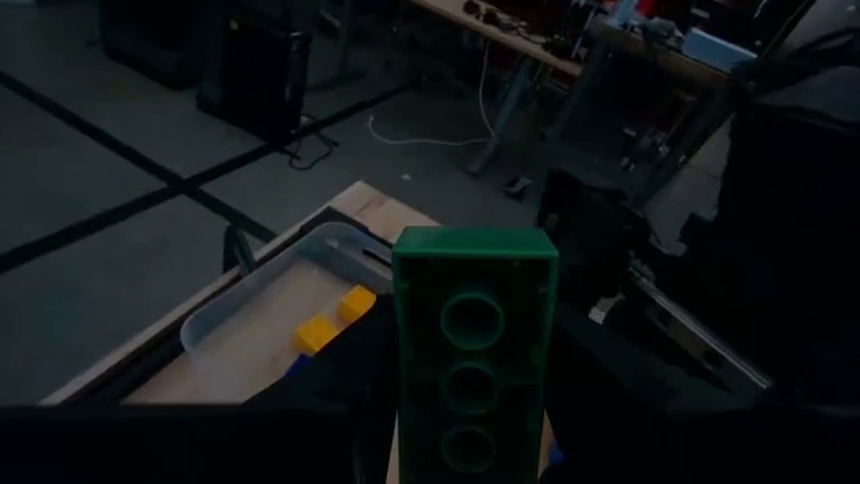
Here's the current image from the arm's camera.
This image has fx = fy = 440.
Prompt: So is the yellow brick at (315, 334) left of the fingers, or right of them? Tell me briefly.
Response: left

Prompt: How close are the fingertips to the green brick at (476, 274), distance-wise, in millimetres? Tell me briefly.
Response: 28 mm in a straight line.

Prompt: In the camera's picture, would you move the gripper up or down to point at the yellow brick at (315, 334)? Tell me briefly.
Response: Down, in the image.

